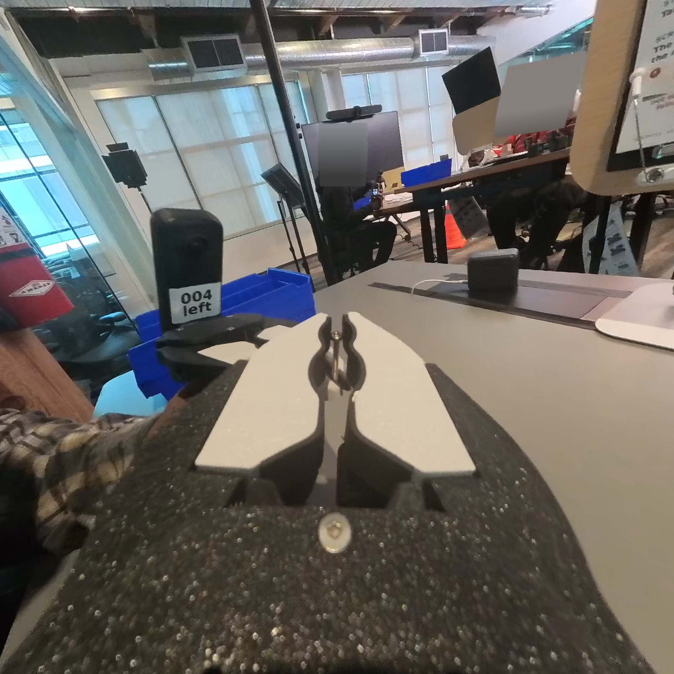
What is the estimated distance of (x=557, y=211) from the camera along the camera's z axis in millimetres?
1814

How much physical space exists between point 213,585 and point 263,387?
0.047 m

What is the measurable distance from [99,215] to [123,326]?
230.7cm

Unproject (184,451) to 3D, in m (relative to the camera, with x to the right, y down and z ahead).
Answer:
(-0.036, 0.027, 0.066)

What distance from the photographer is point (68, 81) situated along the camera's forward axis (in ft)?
10.712

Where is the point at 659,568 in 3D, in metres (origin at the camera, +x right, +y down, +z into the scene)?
(0.169, 0.122, 0.148)

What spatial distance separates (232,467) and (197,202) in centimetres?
508.8

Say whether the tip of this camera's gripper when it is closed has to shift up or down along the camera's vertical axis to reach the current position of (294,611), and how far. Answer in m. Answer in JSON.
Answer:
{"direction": "down", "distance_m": 0.049}

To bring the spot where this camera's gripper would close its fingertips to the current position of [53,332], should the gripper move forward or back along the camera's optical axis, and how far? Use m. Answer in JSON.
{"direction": "forward", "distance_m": 1.807}

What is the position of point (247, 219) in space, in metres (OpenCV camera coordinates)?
(-1.514, -1.988, 4.773)

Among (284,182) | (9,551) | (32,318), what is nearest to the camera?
(9,551)

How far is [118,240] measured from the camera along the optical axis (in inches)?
145.81

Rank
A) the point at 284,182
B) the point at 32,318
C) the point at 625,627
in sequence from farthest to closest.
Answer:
the point at 284,182
the point at 32,318
the point at 625,627

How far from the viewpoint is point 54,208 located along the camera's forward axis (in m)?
3.380

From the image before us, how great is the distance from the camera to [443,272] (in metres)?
0.638

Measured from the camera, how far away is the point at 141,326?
1.772 feet

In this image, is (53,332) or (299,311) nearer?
(299,311)

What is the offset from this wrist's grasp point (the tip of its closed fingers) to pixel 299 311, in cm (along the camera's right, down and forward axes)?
(-6.3, -3.4, 33.6)

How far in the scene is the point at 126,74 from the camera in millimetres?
3431

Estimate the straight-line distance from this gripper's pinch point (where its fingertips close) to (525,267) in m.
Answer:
2.630

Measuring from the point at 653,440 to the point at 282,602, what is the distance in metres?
0.292

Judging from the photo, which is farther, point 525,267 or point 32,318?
point 525,267

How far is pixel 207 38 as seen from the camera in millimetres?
3219

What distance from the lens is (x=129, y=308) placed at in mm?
3842

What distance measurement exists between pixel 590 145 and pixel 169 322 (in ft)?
1.455

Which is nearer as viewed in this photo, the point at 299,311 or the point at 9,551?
the point at 9,551

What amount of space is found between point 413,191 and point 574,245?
104.1 centimetres
